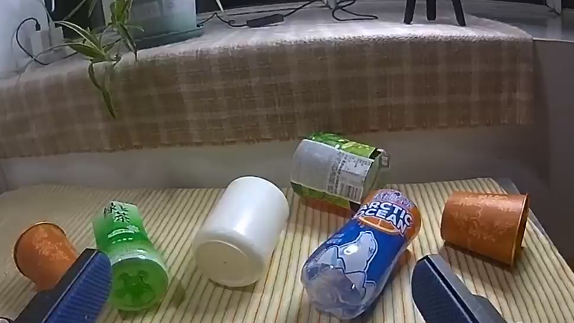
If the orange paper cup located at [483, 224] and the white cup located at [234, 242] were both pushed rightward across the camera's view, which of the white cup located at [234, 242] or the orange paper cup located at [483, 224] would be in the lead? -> The orange paper cup.
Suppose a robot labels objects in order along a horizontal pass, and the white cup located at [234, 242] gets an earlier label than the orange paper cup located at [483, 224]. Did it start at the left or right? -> Left.
